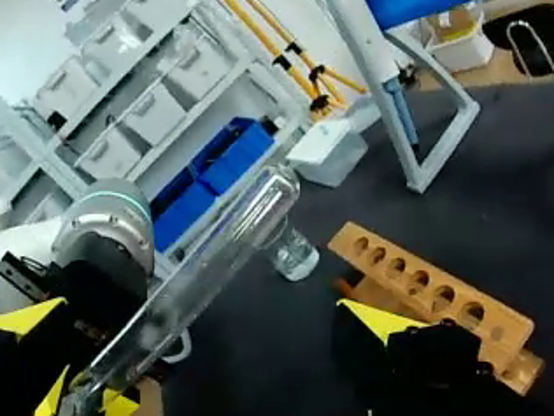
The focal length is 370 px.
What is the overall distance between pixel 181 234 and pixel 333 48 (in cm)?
172.1

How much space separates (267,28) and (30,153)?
5.425ft

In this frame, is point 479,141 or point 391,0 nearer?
point 391,0

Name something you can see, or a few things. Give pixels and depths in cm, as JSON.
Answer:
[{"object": "tube", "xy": [205, 265], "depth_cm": 14.4}, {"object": "rack", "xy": [433, 288], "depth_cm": 25.2}]

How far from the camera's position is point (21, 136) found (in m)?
1.537

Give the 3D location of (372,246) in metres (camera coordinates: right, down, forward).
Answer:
(0.089, 0.036, 0.336)

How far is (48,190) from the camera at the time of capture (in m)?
2.004

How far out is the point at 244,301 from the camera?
0.590 meters

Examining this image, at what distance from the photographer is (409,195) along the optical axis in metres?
0.486

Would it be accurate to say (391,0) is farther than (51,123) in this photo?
No

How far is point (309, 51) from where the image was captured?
2.473 metres

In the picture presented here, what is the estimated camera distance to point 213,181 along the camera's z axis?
72.74 inches

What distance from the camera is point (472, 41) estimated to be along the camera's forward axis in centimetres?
176.6

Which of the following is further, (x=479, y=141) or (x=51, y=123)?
(x=51, y=123)

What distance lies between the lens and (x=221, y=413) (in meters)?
0.419

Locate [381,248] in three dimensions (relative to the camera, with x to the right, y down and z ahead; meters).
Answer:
(0.096, 0.037, 0.327)

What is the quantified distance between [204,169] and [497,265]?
1.807 m

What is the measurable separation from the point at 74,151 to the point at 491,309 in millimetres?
2289
